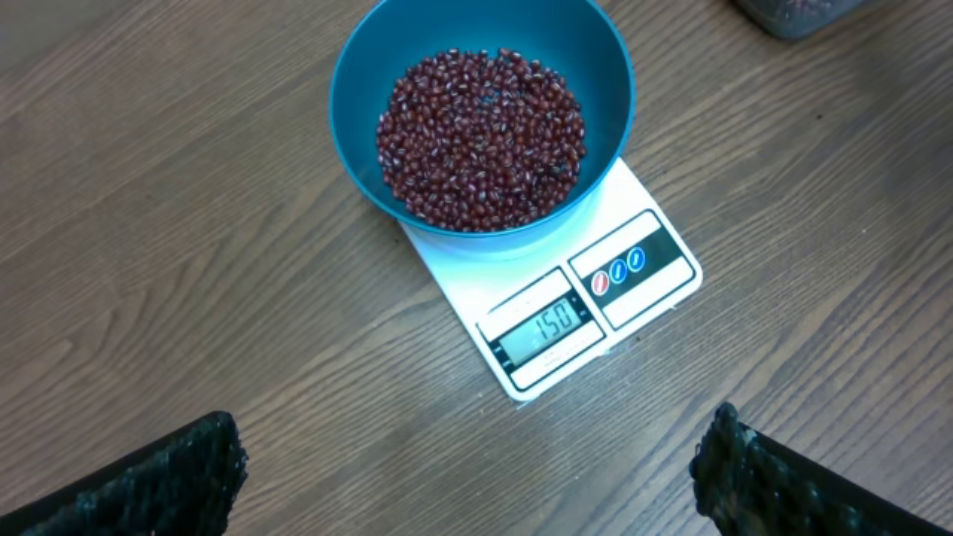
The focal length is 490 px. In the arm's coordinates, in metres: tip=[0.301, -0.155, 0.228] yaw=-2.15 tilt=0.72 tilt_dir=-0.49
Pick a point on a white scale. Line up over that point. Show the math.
White scale: at (554, 288)
Where the gripper would land: (501, 412)
Offset right in the image ≈ 0.036 m
Offset up in the image ≈ 0.080 m
Image right, in the arm's axes = (cos(yaw), sin(yaw)) = (cos(-2.15), sin(-2.15)) = (-0.547, -0.837)
Image up, in the arm's axes = (-sin(yaw), cos(yaw)) = (0.837, -0.547)
Move = offset right × image right + offset up × image up = 0.036 × (-0.547, -0.837) + 0.080 × (0.837, -0.547) = (0.047, -0.074) m
New position = tip + move = (0.301, -0.155) + (0.047, -0.074) = (0.348, -0.229) m
Length of the move = √(0.047² + (-0.074)²) = 0.088 m
Lined up before moving (within 0.02 m)? 0.088 ≥ 0.02, so no
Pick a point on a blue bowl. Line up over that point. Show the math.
Blue bowl: at (560, 30)
Where the gripper would land: (501, 412)
Offset right in the image ≈ 0.039 m
Offset up in the image ≈ 0.229 m
Image right, in the arm's axes = (cos(yaw), sin(yaw)) = (cos(-2.15), sin(-2.15)) = (-0.547, -0.837)
Image up, in the arm's axes = (-sin(yaw), cos(yaw)) = (0.837, -0.547)
Move = offset right × image right + offset up × image up = 0.039 × (-0.547, -0.837) + 0.229 × (0.837, -0.547) = (0.170, -0.158) m
New position = tip + move = (0.301, -0.155) + (0.170, -0.158) = (0.471, -0.313) m
Length of the move = √(0.170² + (-0.158)²) = 0.232 m
Lined up before moving (within 0.02 m)? 0.232 ≥ 0.02, so no
